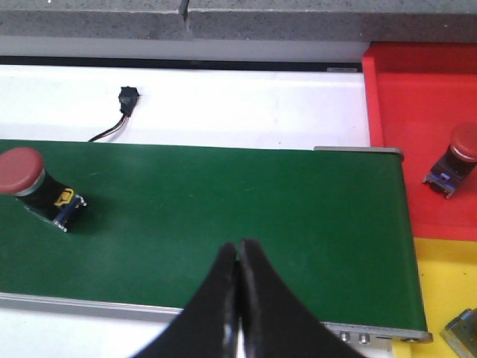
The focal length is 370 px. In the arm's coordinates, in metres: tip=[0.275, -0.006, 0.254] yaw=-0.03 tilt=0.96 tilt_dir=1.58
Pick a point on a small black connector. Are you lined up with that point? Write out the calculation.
Small black connector: pixel (129, 98)
Where the gripper would land, going straight down: (261, 354)
Error right in the picture ≈ -0.154 m
Error up in the picture ≈ 0.302 m
Picture right, in the arm's axes = (cos(yaw), sin(yaw)) = (cos(-0.03), sin(-0.03)) = (1.000, -0.030)
Picture up, in the arm's axes = (-sin(yaw), cos(yaw)) = (0.030, 1.000)
Move = error right * picture right + error up * picture up = -0.154 * (1.000, -0.030) + 0.302 * (0.030, 1.000) = (-0.145, 0.307) m
Goal = tip + move = (0.275, -0.006) + (-0.145, 0.307) = (0.130, 0.301) m
Distance to move = sqrt((-0.145)^2 + 0.307^2) = 0.340 m
Lined up (within 0.02 m)? 0.340 >= 0.02, so no
